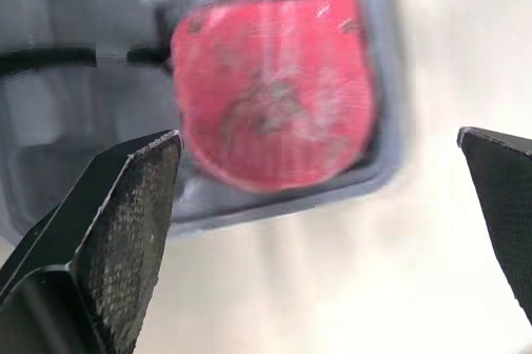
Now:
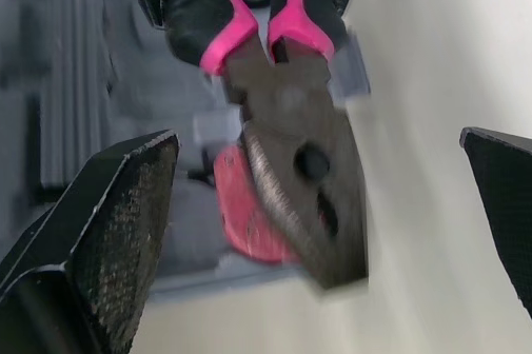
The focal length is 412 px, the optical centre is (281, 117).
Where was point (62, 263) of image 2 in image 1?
on the gripper
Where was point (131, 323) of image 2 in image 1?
on the gripper
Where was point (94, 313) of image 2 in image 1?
on the gripper
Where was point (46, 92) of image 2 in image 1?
out of view
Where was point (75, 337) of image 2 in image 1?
on the gripper
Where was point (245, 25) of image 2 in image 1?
out of view
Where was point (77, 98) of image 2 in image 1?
out of view
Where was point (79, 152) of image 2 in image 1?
out of view
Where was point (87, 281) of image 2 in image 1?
on the gripper
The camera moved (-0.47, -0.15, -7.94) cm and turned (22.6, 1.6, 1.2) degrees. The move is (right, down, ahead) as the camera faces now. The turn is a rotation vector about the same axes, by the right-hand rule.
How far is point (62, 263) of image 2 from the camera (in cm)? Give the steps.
Match in image 1: it moves with the camera, so can't triangulate
Depth ≈ 5.4 cm
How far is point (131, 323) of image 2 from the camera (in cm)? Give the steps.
Match in image 1: it moves with the camera, so can't triangulate
Depth ≈ 7.1 cm
